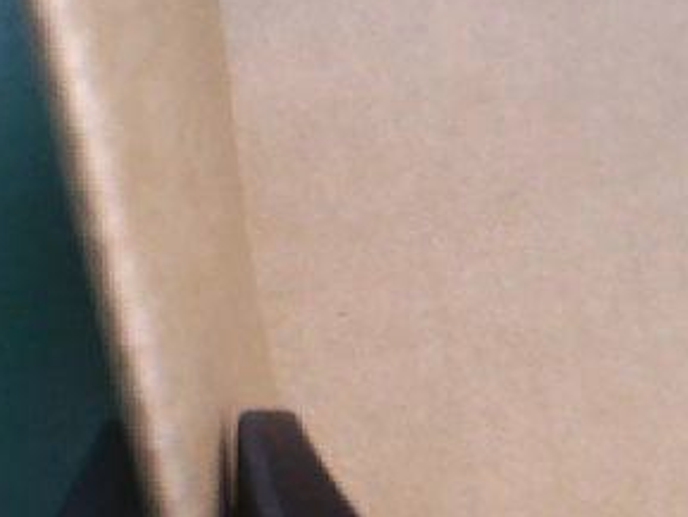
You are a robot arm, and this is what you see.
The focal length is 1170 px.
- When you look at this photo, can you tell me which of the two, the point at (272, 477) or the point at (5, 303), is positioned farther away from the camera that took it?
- the point at (5, 303)
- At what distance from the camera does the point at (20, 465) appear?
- approximately 214 mm
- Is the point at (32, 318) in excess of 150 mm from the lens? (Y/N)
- Y
